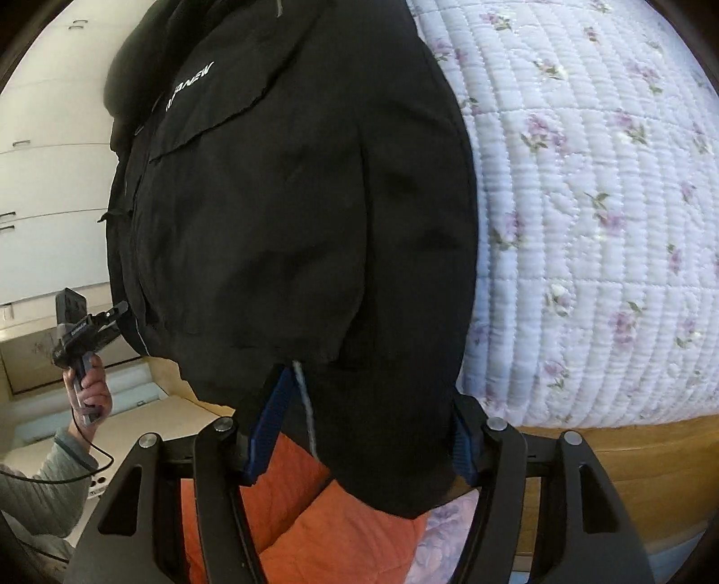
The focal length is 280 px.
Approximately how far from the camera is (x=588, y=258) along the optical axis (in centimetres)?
7.4

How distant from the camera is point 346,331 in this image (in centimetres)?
10.7

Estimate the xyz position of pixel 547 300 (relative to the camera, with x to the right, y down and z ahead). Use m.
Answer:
(0.077, 0.000, 0.091)

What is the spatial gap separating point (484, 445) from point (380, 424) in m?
0.047

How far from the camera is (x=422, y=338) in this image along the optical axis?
9.3 cm

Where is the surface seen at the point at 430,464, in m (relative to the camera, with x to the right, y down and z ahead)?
(0.032, 0.071, 0.101)

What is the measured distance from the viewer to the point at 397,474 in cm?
10.8

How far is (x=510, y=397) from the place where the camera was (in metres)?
0.112

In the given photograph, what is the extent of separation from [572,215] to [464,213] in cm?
4.3

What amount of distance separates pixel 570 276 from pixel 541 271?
13mm

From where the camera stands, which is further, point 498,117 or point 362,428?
point 362,428

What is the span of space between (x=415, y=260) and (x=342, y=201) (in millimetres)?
34

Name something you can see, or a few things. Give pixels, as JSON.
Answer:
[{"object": "jacket", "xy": [287, 202]}, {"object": "bedspread", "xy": [606, 224]}]

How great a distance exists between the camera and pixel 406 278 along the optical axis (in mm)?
91

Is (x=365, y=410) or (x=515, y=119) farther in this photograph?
(x=365, y=410)

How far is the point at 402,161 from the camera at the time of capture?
0.083 metres

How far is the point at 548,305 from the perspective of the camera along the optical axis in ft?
0.300
